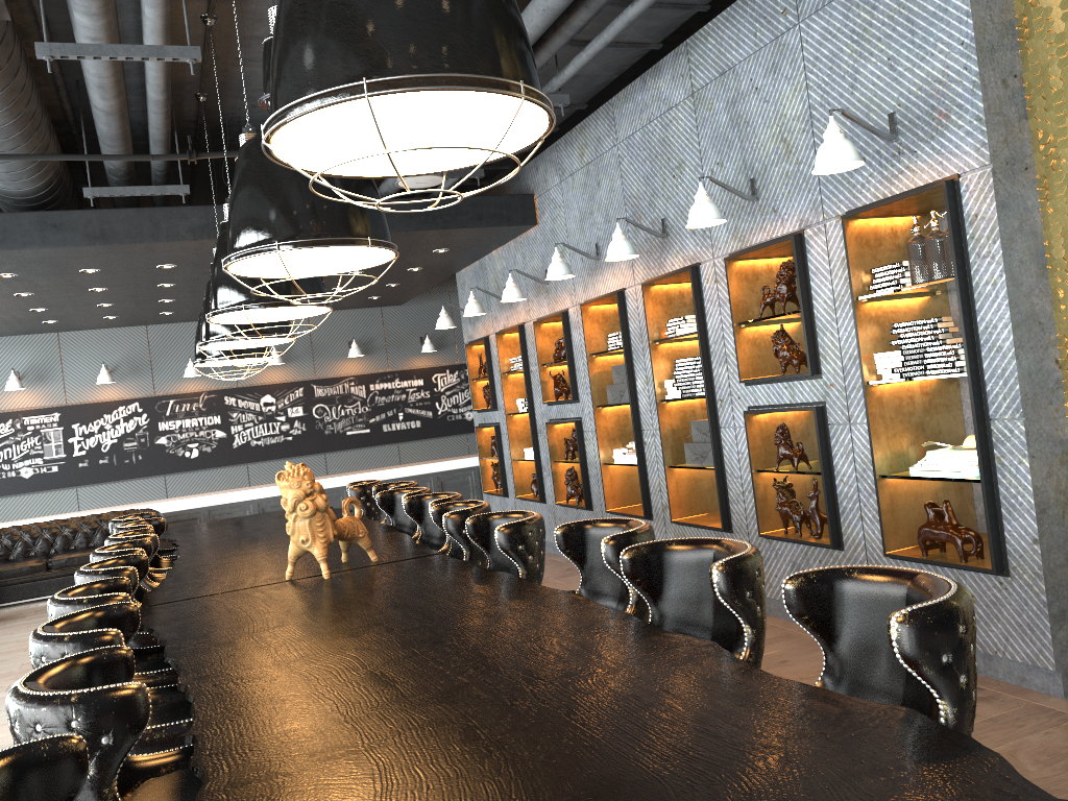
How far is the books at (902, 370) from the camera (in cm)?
474.6
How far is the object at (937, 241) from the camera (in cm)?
443.8
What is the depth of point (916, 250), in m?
4.492
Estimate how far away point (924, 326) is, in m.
4.677
